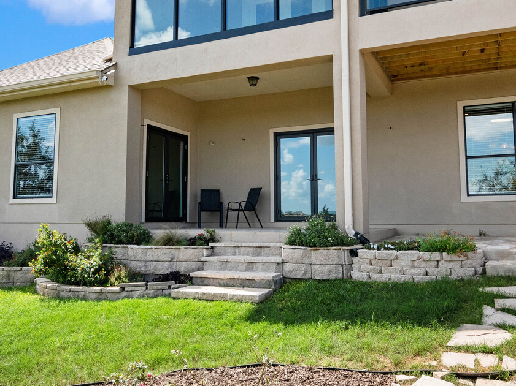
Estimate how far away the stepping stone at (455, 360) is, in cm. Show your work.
Opposite edges: (440, 358), (474, 361)
Physical span ≈ 24.7 cm
Span in pixels = √((474 − 440)² + (361 − 358)²) = 34 px
Focal length ≈ 480 px
Depth = focal length × physical span ÷ span in pixels = 480 × 24.7 ÷ 34 = 348.7 cm
